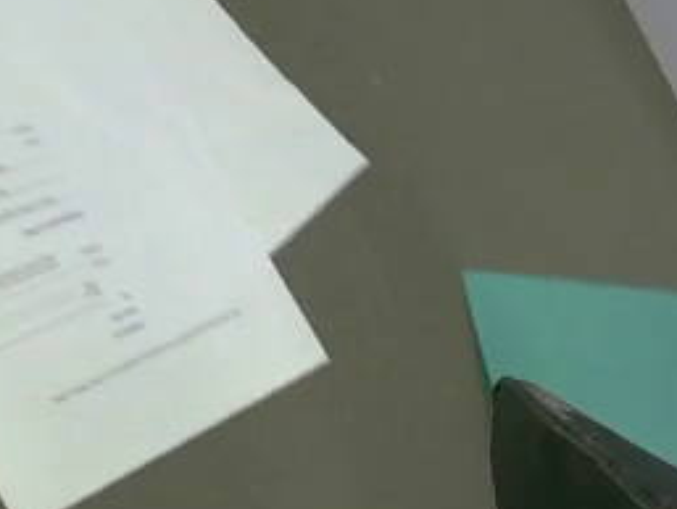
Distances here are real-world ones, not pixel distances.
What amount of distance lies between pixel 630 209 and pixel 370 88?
0.234 metres

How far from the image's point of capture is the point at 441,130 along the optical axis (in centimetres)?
73.9

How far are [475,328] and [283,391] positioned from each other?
156 mm

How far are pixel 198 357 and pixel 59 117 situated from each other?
0.158 m

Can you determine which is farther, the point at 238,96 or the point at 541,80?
the point at 541,80

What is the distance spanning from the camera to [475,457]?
62.9cm

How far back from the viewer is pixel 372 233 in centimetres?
66.2

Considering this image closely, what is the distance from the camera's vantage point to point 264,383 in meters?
0.570

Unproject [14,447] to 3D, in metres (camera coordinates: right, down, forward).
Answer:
(-0.156, 0.093, 0.478)

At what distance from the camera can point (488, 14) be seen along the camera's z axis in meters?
0.829

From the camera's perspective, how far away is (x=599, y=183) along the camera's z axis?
0.809m

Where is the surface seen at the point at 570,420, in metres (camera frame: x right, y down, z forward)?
(0.028, 0.020, 0.129)

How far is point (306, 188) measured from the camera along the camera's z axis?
64.9 centimetres

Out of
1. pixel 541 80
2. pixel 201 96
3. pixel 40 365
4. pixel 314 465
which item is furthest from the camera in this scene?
pixel 541 80

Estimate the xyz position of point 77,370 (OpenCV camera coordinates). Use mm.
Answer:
(-133, 59, 513)

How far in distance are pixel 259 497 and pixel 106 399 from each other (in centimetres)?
9.6

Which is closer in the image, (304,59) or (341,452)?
(341,452)

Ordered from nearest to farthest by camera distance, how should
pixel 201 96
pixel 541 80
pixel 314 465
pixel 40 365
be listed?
pixel 40 365
pixel 314 465
pixel 201 96
pixel 541 80

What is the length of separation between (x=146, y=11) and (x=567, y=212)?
0.337 m

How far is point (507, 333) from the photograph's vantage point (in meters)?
0.687

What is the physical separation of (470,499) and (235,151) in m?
0.249

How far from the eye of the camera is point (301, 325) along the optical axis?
0.601m

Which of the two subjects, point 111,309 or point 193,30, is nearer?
point 111,309
